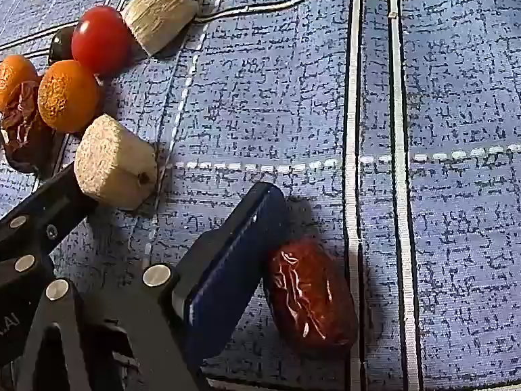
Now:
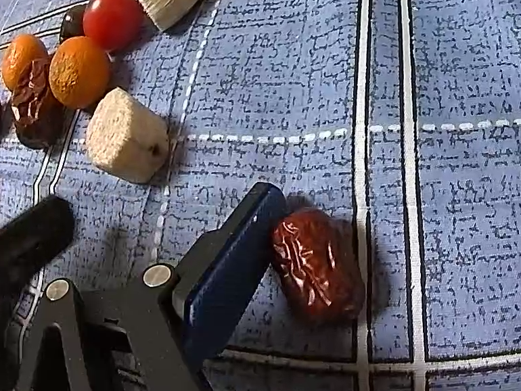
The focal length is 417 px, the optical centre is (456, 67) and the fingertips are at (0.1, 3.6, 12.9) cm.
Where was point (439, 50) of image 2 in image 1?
[430, 76]
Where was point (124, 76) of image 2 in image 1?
[112, 99]
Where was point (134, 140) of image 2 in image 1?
[121, 168]
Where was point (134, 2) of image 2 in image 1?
[122, 25]
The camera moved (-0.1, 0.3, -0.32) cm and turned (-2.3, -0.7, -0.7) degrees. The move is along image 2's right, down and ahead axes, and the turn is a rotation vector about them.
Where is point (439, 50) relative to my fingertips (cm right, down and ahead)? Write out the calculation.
In image 1: (430, 76)
Lens distortion: small
Without the rotation = (430, 76) rotated by (2.3, 0.7, 0.7) degrees = (435, 59)
Shift in y = 59 - 50 = 9 px, too small to triangulate
Estimated depth ≈ 14.2 cm
Right of the camera = (x - centre x) * depth / focal length = (439 - 456) * 14.2 / 417 = -0.6 cm
Down from the camera = (y - centre y) * depth / focal length = (50 - 67) * 14.2 / 417 = -0.6 cm
From the fingertips = (right, down, depth) - fingertips = (-0.6, -0.6, 14.2) - (0.1, 3.6, 12.9) = (-0.7, -4.2, 1.3) cm
Between the fingers? no
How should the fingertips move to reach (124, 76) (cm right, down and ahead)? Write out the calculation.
In image 1: (112, 99)
Lens distortion: too large to triangulate
Estimated depth ≈ 13.8 cm
Right of the camera ≈ -14.3 cm
Down from the camera ≈ 0.4 cm
From the fingertips = (right, down, depth) - fingertips = (-14.3, 0.4, 13.8) - (0.1, 3.6, 12.9) = (-14.4, -3.2, 0.9) cm
Between the fingers? no
